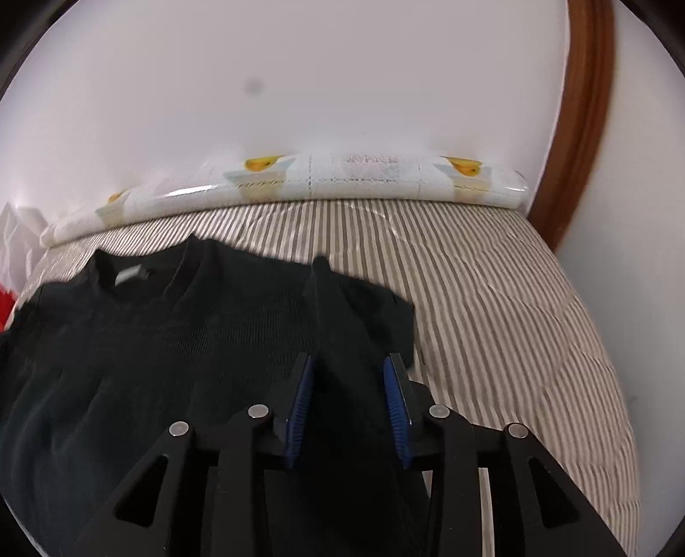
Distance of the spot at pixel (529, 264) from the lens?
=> approximately 22.7 cm
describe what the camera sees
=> A two-jaw gripper is held over a dark garment lying on a striped fabric surface, with a rolled-up printed plastic package behind it and a white wall at the back.
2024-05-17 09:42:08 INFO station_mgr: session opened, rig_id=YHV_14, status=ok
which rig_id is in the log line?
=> The rig_id is YHV_14.
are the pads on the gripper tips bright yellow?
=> No, they're blue.
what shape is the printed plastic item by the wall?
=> Long rolled cylinder
